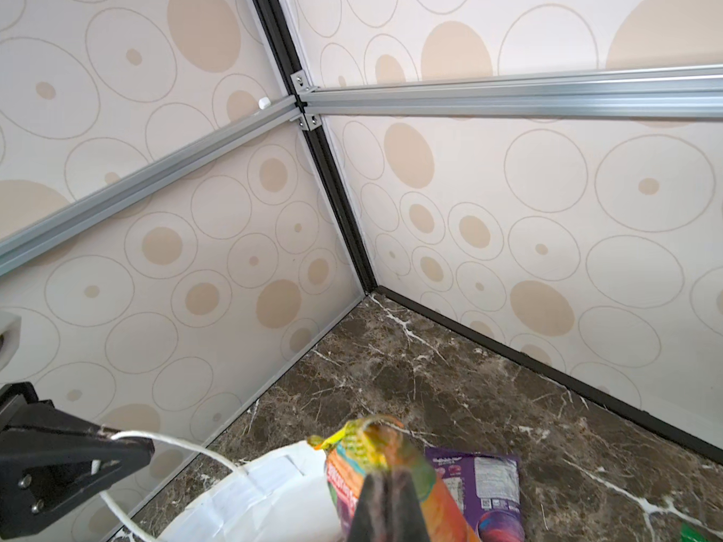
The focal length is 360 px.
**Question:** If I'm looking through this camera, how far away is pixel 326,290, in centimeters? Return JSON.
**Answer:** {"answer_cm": 86.4}

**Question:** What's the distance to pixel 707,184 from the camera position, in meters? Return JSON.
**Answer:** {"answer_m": 0.313}

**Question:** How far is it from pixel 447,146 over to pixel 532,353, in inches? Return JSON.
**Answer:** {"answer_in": 14.8}

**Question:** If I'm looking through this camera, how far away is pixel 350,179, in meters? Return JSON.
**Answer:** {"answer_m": 0.748}

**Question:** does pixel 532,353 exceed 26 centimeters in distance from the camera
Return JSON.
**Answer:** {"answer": true}

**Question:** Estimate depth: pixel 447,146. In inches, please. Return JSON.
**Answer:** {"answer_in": 20.3}

